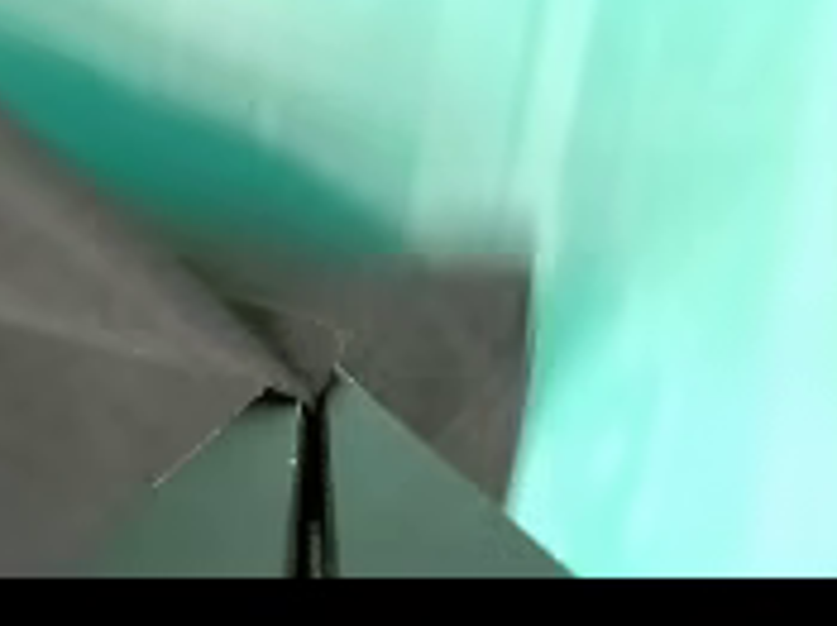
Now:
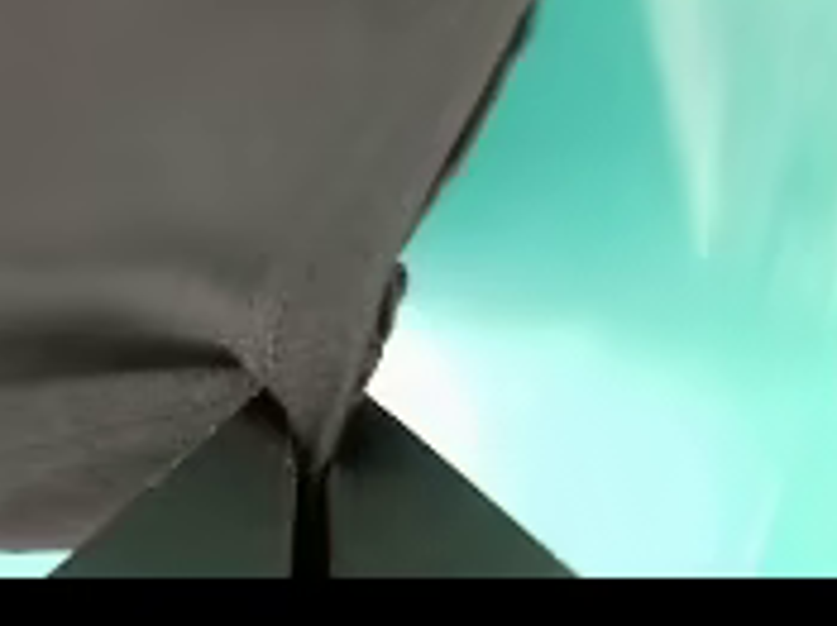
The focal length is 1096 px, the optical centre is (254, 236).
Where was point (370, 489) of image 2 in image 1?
on the gripper
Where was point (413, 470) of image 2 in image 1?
on the gripper
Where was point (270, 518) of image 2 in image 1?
on the gripper
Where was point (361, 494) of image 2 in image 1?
on the gripper
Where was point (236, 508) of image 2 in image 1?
on the gripper
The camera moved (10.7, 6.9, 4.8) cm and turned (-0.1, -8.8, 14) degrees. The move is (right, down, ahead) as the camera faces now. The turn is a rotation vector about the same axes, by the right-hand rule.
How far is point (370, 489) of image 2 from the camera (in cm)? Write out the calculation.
Same point in image 1: it moves with the camera, so can't triangulate
Estimated depth ≈ 12.7 cm
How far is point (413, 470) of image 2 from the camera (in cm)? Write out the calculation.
Same point in image 1: it moves with the camera, so can't triangulate
Estimated depth ≈ 13.0 cm
